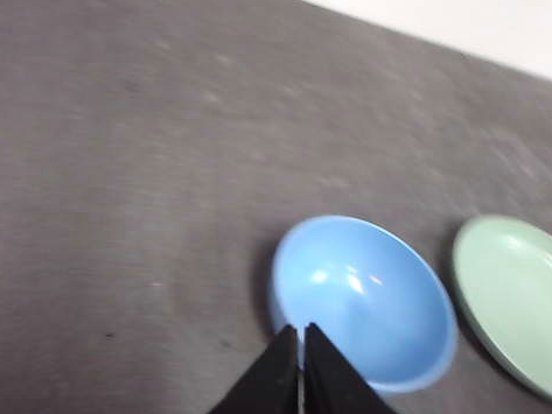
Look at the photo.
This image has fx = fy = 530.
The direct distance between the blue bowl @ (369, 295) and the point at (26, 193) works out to 0.257 m.
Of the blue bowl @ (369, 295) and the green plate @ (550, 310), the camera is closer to the blue bowl.
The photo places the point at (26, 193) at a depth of 0.372 m.
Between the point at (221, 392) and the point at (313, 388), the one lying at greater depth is the point at (221, 392).
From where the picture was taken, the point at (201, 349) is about 0.344 m away.
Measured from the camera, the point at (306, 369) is 0.106 m away.
